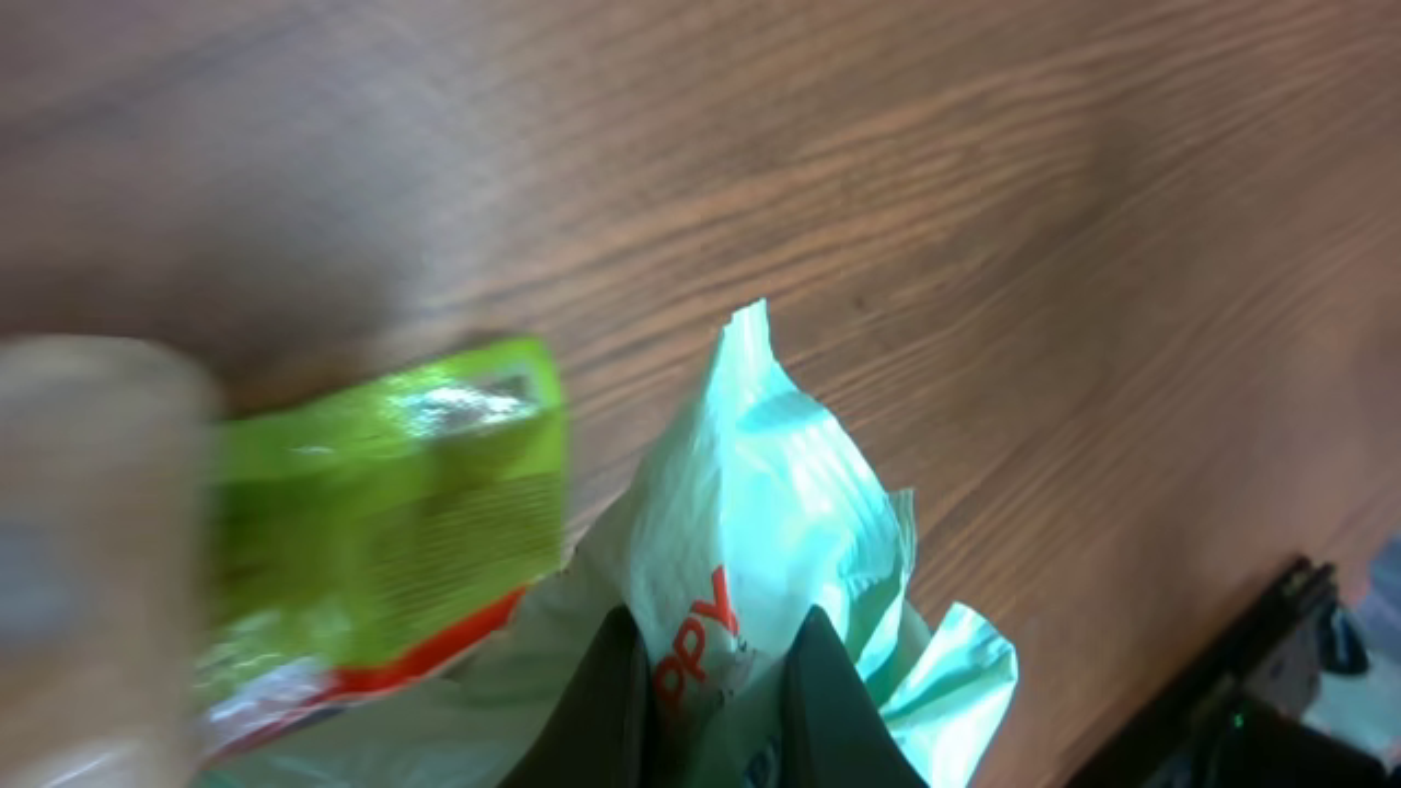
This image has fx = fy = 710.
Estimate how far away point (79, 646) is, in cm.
18.5
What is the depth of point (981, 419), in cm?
32.3
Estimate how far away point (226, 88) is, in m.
0.18
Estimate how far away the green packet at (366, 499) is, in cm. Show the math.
Real size ≈ 8.2 cm
Edge pixels: (334, 394), (412, 647)
Size in pixels = √((412 - 334)² + (647 - 394)²) = 265 px
Depth = focal length · real size / size in pixels = 710 · 8.2 / 265 = 22.0 cm
